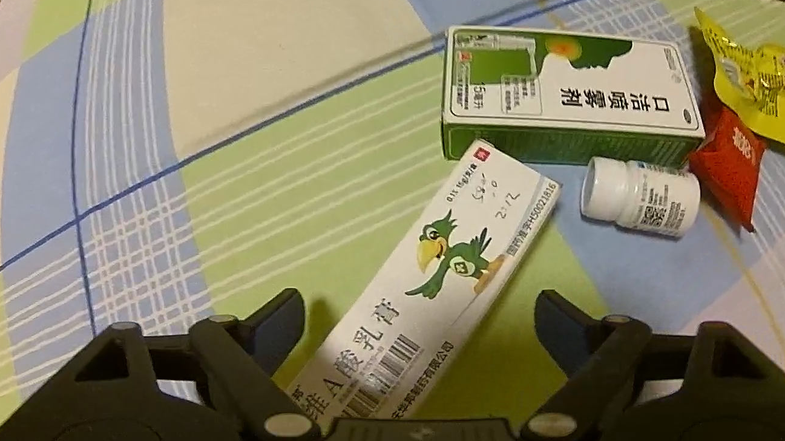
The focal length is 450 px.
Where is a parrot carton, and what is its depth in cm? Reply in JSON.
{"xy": [400, 336], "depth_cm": 14.4}
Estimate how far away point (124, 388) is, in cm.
6.0
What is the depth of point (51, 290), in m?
0.18
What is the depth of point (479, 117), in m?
0.17
